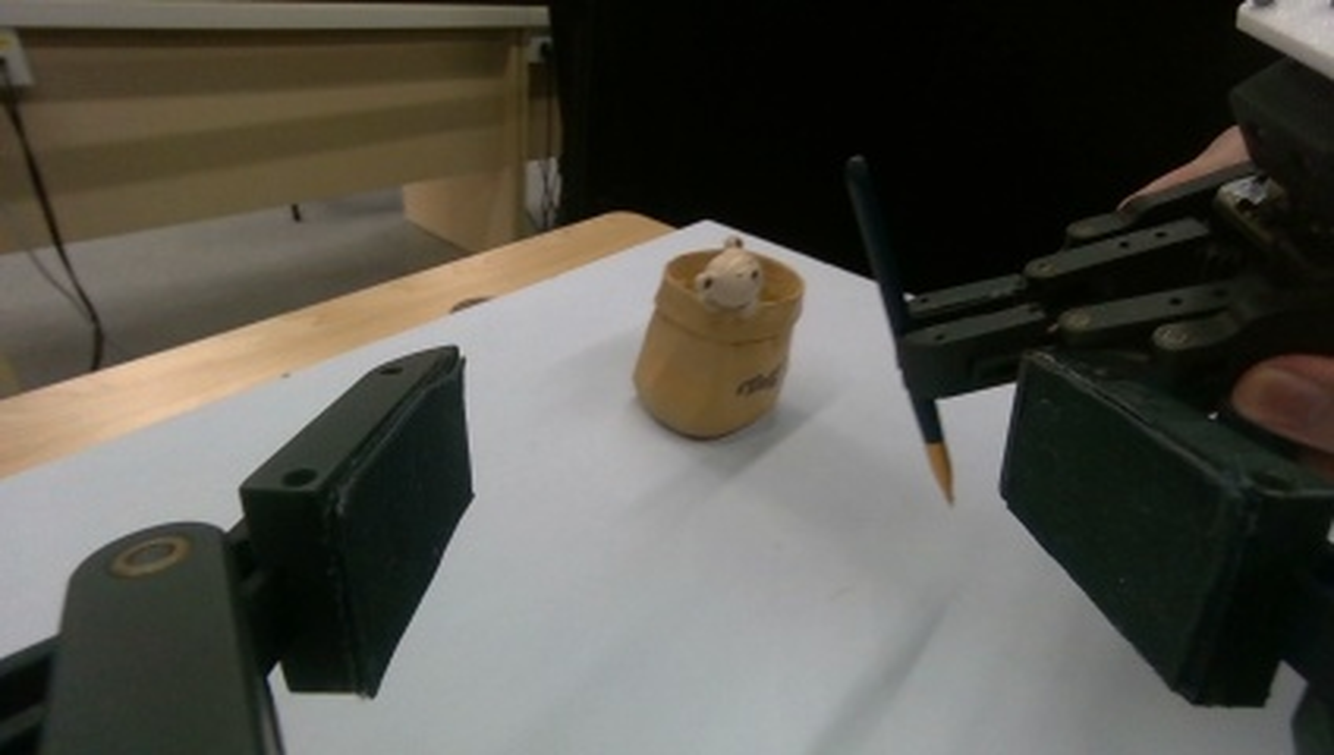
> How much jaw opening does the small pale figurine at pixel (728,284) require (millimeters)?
I'd estimate 27 mm.
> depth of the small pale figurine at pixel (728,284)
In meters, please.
Close to 0.307 m.
